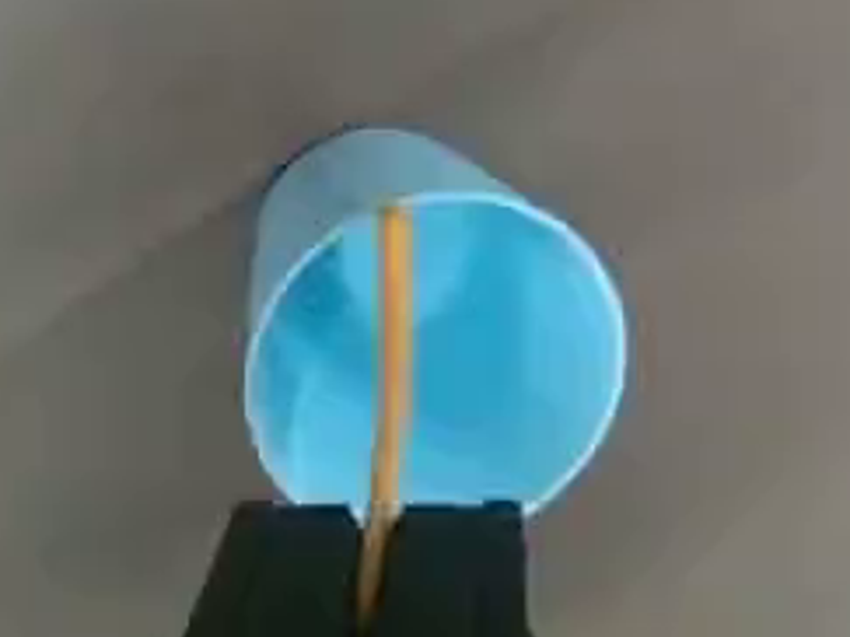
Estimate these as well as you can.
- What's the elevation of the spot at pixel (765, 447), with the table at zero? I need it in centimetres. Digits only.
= 0.0
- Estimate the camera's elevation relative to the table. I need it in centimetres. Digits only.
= 31.1
